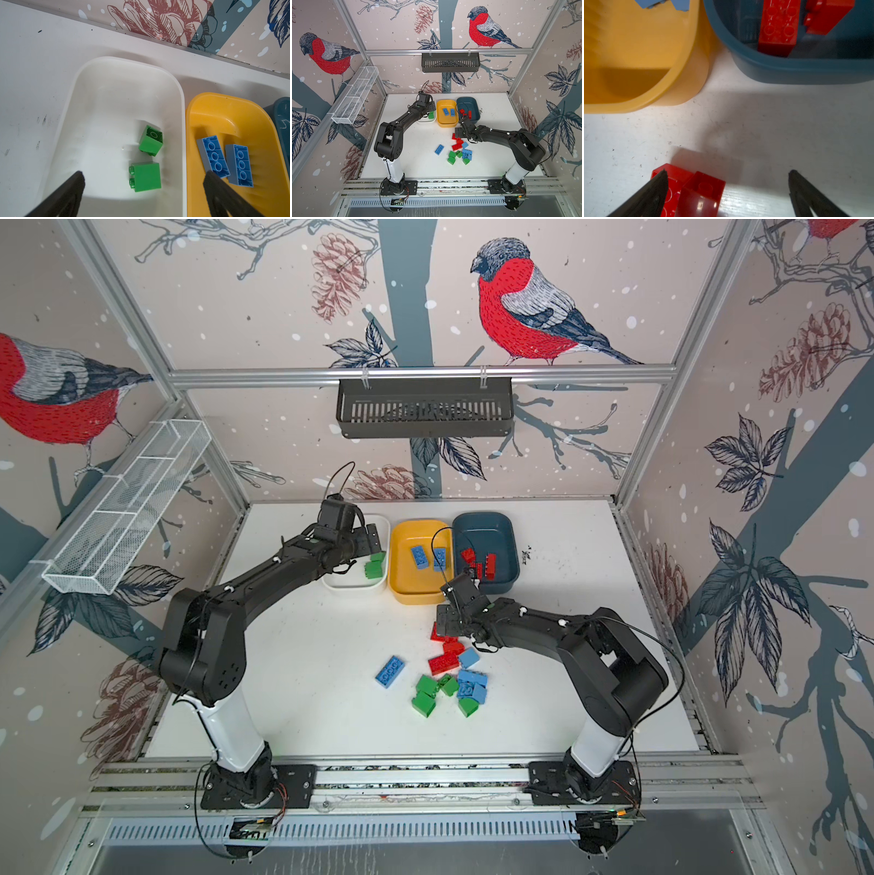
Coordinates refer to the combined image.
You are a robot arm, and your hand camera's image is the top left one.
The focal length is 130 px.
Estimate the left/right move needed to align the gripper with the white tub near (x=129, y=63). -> Left by 0.02 m.
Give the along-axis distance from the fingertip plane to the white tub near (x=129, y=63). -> Around 0.15 m.
